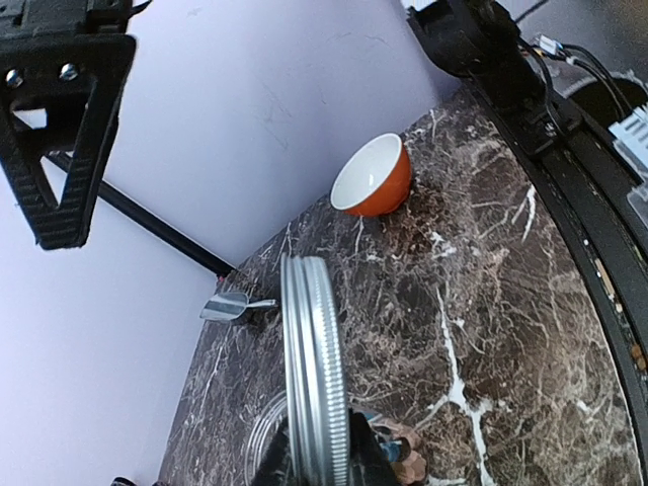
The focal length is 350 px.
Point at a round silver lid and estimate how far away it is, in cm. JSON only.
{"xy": [316, 385], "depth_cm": 6.8}
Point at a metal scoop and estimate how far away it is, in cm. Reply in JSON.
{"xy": [228, 306], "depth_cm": 56.9}
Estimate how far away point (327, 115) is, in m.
0.593
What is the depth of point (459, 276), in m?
0.282
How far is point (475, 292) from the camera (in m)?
0.261
